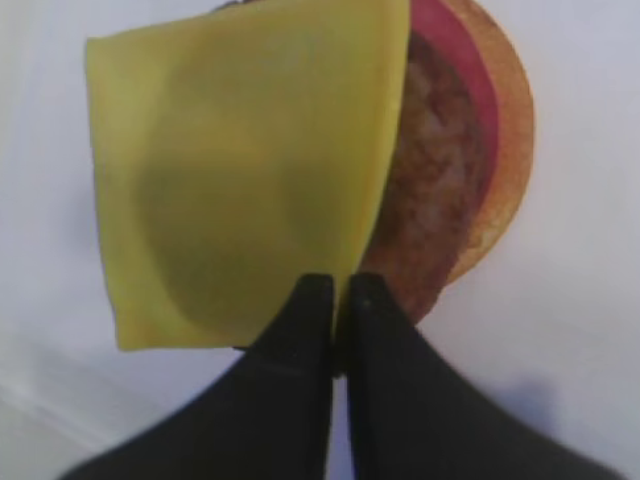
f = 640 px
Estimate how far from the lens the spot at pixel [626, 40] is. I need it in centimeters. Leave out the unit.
16.3

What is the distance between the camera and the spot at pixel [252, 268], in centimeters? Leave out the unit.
15.3

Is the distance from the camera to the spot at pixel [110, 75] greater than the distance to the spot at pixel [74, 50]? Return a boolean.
false

